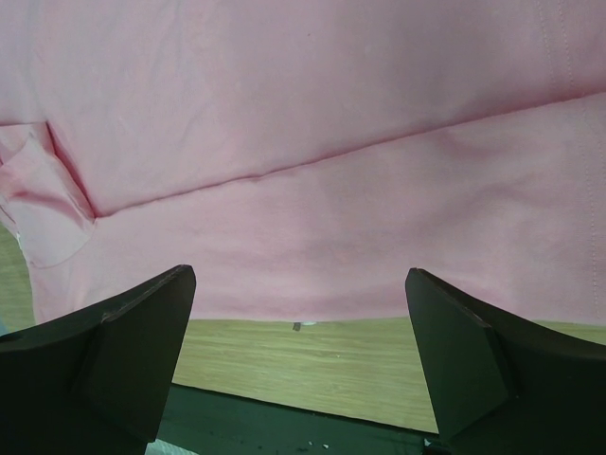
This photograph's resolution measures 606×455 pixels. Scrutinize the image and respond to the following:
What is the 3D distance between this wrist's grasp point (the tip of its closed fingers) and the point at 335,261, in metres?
0.107

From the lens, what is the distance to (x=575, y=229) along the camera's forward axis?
6.98 inches

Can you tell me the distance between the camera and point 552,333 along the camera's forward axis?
0.259 ft

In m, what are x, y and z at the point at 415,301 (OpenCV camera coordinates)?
(0.041, 0.028, 0.137)

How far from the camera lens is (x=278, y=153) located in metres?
0.244

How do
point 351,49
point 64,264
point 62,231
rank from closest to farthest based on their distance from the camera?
point 351,49 < point 62,231 < point 64,264

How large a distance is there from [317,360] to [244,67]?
0.737 ft

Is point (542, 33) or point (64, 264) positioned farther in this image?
point (64, 264)

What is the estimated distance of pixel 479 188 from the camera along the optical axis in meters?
0.192

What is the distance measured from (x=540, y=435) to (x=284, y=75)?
0.679 ft

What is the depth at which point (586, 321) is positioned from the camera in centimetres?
19.2

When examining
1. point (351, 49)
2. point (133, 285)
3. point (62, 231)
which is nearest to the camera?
point (351, 49)

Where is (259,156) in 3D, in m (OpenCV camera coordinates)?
(-0.030, -0.048, 0.252)

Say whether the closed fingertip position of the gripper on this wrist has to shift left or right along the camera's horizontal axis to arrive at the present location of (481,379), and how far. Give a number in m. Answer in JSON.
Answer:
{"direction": "right", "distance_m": 0.044}

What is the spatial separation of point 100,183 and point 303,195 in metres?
0.222

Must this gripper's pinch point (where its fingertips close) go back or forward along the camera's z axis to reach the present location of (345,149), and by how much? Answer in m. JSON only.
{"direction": "forward", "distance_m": 0.072}

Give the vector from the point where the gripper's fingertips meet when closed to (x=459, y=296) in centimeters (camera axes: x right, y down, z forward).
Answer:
(4.8, 0.2, -4.3)

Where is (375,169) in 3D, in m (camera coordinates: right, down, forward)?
(0.041, -0.033, 0.215)

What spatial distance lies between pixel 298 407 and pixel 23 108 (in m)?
0.397

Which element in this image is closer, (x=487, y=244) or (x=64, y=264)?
(x=487, y=244)

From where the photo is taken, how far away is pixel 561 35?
15.3 cm

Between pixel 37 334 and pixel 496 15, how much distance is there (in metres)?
0.200

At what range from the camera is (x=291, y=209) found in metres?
0.255

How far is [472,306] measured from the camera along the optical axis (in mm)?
98

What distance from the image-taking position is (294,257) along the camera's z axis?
0.270 m

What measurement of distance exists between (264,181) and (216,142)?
4.7 cm

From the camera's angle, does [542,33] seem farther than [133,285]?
No
